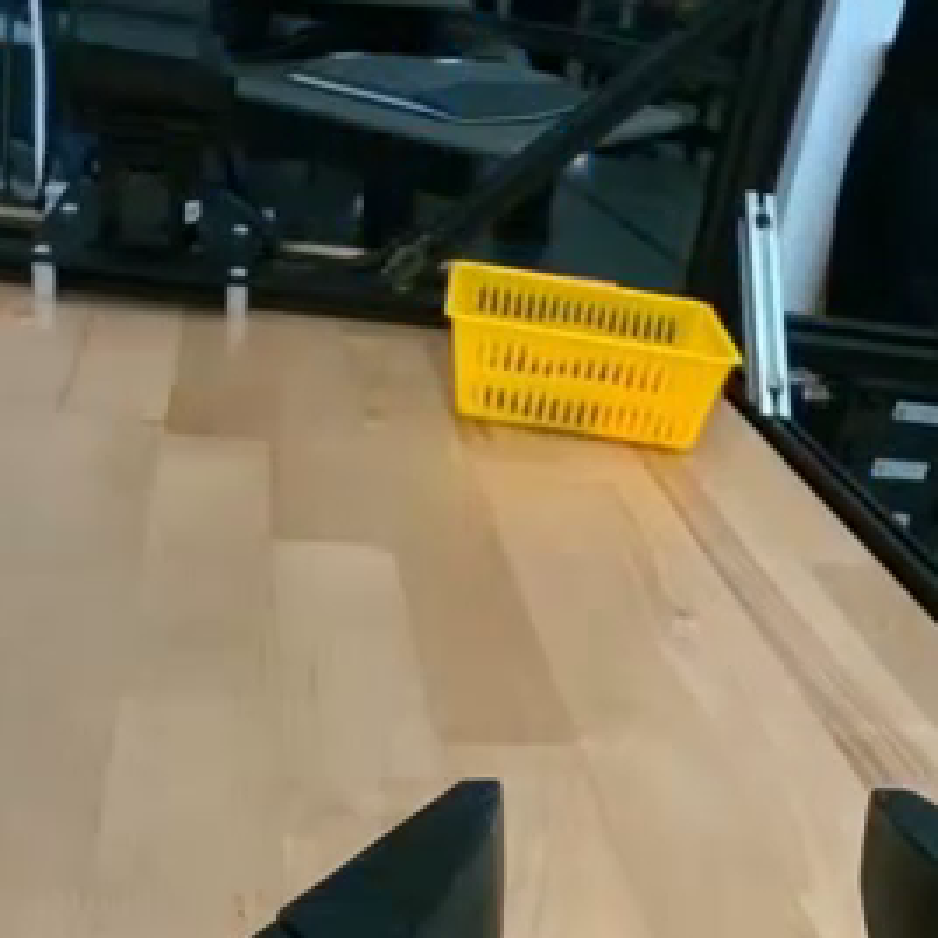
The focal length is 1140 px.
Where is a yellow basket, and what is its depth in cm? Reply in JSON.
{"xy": [593, 355], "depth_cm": 58.1}
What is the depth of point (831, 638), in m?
0.462
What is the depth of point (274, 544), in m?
0.444
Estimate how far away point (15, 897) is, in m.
0.270
